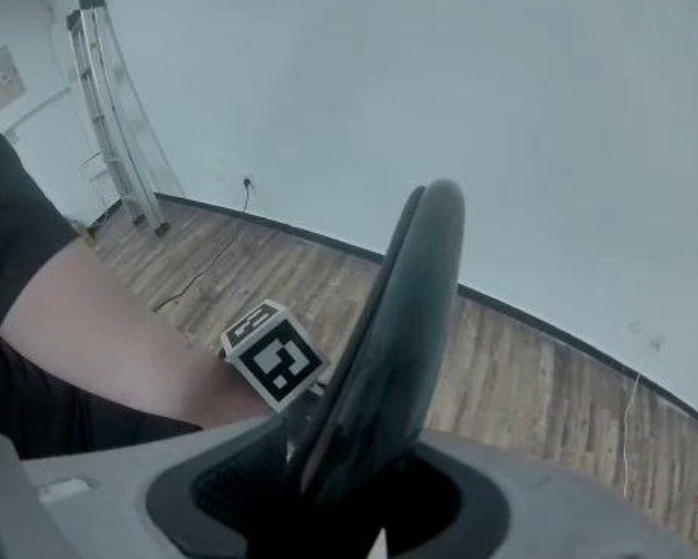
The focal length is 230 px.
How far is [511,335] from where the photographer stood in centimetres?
110.8

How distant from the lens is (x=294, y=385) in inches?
7.28

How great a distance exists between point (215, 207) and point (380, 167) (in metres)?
1.362

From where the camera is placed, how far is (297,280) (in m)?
1.299

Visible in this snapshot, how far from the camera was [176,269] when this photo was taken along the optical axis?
133.9 centimetres

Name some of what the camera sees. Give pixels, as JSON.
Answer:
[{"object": "ladder", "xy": [118, 110]}]

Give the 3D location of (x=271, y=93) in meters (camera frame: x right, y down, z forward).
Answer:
(-0.324, -0.835, 0.870)

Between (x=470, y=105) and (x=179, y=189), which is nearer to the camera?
(x=470, y=105)

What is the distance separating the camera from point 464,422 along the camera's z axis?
859 millimetres

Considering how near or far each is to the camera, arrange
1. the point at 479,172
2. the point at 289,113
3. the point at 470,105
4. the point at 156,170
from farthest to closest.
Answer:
1. the point at 156,170
2. the point at 289,113
3. the point at 479,172
4. the point at 470,105

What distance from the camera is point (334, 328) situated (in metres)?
1.129

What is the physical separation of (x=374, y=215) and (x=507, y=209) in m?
0.587

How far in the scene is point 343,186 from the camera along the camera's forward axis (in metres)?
1.096

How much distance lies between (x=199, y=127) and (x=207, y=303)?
1.067 m

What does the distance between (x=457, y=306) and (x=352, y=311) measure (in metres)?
0.572

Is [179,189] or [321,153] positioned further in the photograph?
[179,189]

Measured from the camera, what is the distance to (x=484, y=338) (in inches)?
43.22

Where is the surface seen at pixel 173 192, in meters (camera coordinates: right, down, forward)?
(-1.547, -0.826, 1.730)
